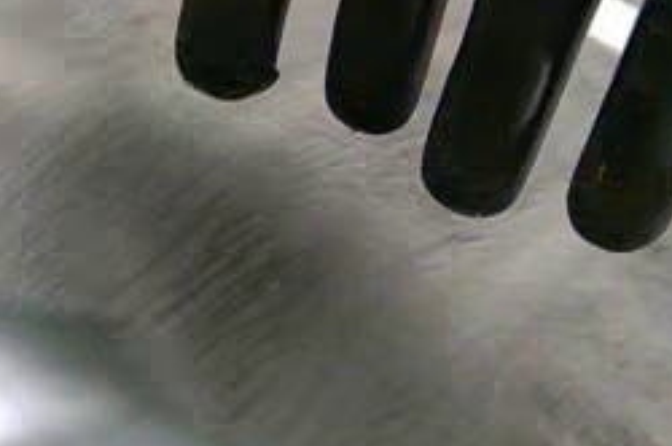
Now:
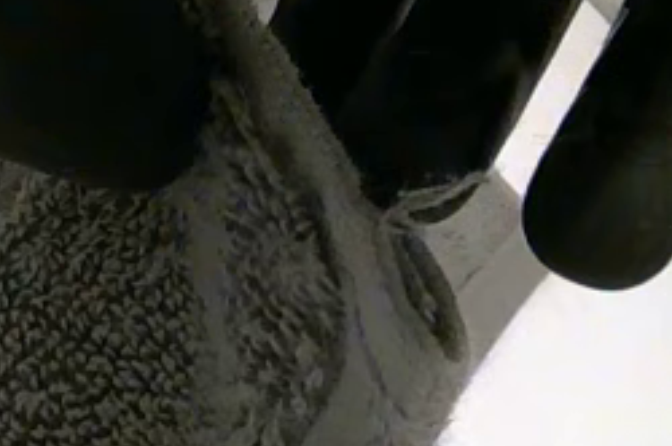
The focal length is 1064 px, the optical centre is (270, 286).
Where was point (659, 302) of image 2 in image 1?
out of view
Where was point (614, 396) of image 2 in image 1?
out of view
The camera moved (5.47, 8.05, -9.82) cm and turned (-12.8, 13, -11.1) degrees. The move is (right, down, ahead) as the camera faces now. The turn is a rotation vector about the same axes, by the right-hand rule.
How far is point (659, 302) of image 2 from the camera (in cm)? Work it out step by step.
In image 1: out of view, so can't triangulate
Depth by eye ~ 44.0 cm
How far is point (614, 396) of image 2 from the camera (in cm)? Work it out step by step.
In image 1: out of view, so can't triangulate
Depth by eye ~ 36.2 cm
